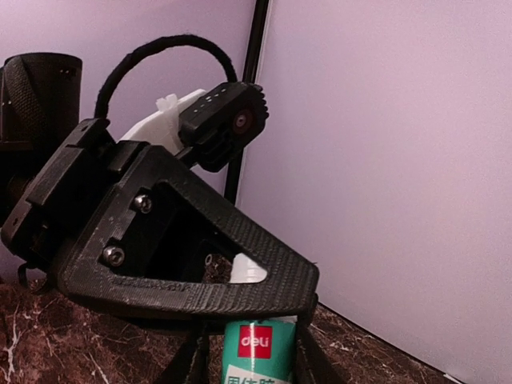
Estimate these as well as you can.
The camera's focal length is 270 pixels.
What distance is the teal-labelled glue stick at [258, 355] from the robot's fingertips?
Looks like 2.0 centimetres.
